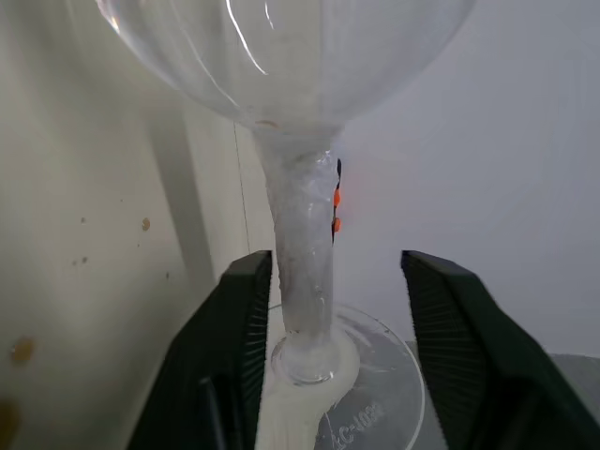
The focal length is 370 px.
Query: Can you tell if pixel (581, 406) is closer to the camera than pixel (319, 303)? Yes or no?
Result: yes
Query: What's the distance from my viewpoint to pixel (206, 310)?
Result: around 71 millimeters
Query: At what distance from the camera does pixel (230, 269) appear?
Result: around 82 millimeters
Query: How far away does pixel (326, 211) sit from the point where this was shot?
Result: around 94 millimeters
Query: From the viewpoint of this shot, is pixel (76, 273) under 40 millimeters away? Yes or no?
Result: no
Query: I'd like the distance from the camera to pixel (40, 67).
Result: around 76 millimeters
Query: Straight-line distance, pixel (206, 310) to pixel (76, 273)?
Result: around 35 millimeters
